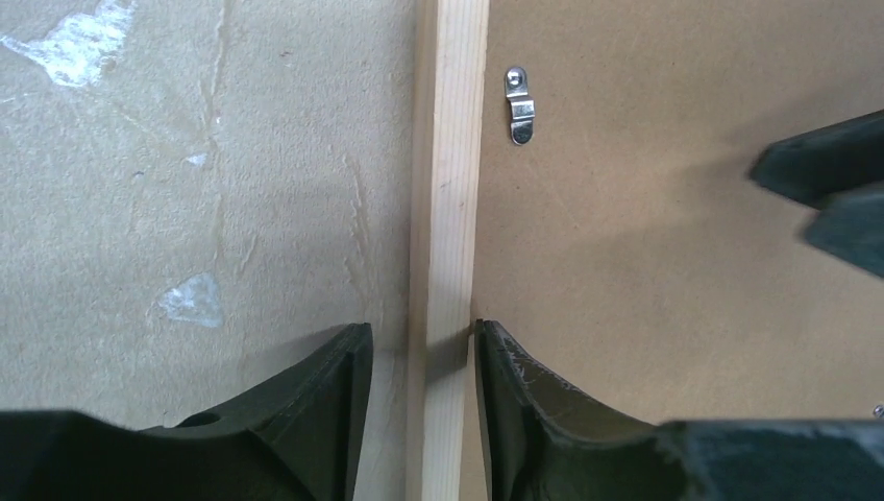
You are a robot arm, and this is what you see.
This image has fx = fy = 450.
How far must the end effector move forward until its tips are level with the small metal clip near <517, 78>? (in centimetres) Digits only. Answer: 5.9
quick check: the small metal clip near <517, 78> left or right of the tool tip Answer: right
